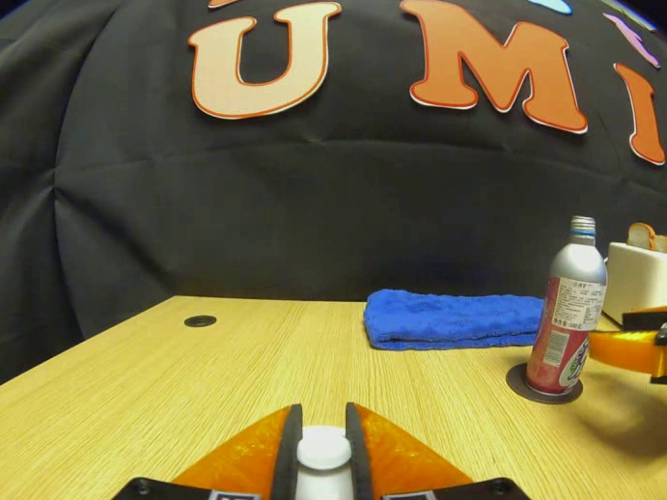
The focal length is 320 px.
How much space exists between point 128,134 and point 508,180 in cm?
75.9

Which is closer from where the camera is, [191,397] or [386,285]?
[191,397]

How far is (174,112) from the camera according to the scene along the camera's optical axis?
1.685ft

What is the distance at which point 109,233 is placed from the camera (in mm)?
551

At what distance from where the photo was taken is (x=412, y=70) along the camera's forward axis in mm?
458

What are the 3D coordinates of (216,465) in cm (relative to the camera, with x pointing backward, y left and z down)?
(-7.4, 3.9, 8.1)

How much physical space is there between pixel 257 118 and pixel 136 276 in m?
0.461

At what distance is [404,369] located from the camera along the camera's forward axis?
32.5cm

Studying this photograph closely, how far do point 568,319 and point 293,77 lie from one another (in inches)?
22.89

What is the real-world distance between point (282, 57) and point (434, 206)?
1.412ft

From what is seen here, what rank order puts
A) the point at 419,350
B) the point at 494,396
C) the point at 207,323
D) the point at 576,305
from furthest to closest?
the point at 207,323 → the point at 419,350 → the point at 494,396 → the point at 576,305

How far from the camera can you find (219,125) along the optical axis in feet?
1.698

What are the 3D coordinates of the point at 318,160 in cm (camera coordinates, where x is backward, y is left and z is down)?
(-52.5, 2.6, -18.0)

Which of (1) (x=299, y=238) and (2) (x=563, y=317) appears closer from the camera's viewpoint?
(2) (x=563, y=317)

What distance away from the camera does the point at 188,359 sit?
0.337 metres

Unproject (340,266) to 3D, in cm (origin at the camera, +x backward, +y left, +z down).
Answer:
(-57.6, -1.3, 3.6)

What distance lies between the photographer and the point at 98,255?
55.3cm

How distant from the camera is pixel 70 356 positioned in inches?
11.27

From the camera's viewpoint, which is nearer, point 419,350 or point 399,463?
point 399,463

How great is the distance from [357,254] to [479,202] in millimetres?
250

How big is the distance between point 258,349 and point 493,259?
452mm

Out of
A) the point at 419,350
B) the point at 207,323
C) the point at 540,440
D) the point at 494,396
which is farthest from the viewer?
the point at 207,323

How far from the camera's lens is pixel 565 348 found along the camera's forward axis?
22.3cm
